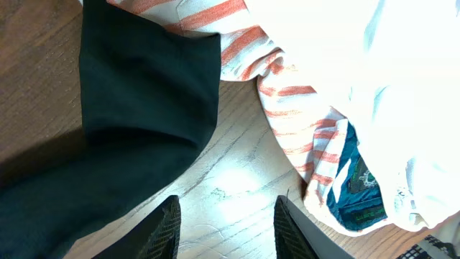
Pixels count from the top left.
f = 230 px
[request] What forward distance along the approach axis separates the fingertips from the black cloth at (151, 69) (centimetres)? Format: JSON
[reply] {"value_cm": 9.2}
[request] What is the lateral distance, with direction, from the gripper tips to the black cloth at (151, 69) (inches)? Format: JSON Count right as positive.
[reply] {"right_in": -2.1}
